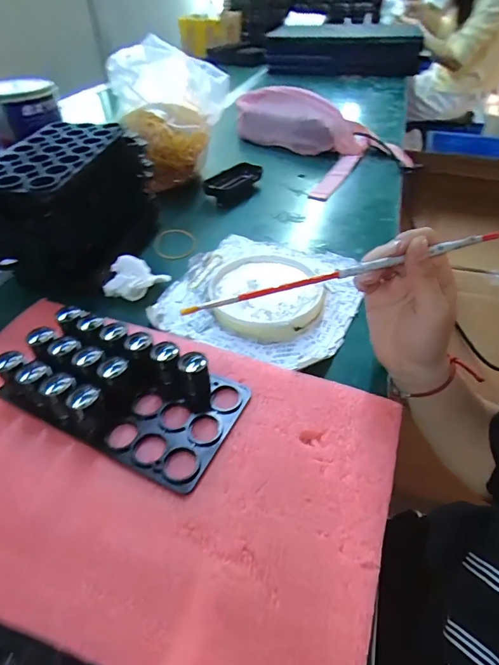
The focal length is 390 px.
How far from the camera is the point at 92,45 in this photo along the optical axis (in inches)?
48.49

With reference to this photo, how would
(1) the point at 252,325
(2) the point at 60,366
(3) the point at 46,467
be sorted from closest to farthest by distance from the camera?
(3) the point at 46,467
(2) the point at 60,366
(1) the point at 252,325

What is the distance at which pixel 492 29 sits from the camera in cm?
130.6

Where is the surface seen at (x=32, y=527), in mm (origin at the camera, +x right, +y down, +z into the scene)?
(-139, 125, 248)

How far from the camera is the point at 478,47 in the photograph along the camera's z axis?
1359 millimetres

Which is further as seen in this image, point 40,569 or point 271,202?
point 271,202

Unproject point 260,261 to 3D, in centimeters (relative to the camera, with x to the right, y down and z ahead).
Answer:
(1.3, -8.3, 45.3)

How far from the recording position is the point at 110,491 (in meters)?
0.266

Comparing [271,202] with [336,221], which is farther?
[271,202]

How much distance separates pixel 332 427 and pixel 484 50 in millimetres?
1687

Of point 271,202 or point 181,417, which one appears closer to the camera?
point 181,417

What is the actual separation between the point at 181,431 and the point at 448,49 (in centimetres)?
189.1

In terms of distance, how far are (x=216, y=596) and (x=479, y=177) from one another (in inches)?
35.30

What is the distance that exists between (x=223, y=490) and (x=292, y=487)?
0.047 meters

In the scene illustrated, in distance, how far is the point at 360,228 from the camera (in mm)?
524

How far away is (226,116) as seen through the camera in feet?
2.681

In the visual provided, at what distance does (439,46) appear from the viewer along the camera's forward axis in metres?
1.524

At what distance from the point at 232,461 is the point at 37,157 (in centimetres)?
35.2

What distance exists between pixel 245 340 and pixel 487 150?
1.789 metres

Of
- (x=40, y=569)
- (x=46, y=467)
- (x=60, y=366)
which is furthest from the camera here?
(x=60, y=366)

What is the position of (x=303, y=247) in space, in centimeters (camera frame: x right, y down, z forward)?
(7.0, -11.0, 50.5)

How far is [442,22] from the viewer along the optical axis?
1.698 meters

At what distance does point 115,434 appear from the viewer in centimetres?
29.8
